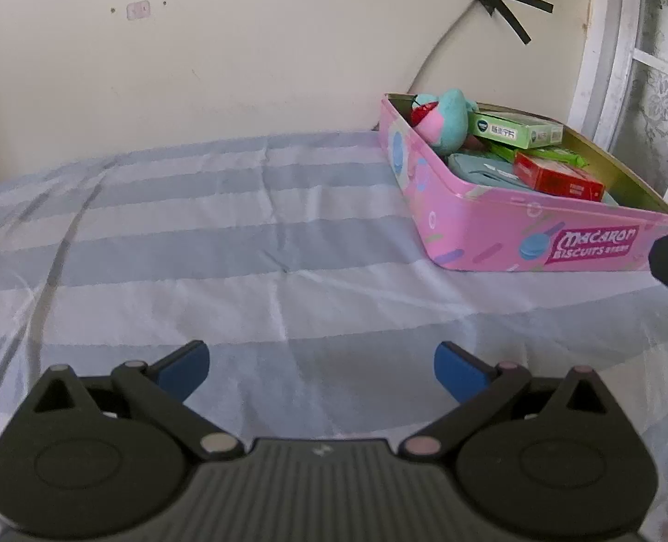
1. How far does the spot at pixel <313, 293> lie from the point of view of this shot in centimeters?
22.4
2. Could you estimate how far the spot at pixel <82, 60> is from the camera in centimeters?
31.3
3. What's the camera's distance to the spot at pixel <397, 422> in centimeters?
15.9
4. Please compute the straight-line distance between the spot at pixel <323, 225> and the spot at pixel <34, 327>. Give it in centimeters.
24.9
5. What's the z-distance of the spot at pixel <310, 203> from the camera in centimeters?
30.6
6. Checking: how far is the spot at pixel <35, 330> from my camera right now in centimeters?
18.0
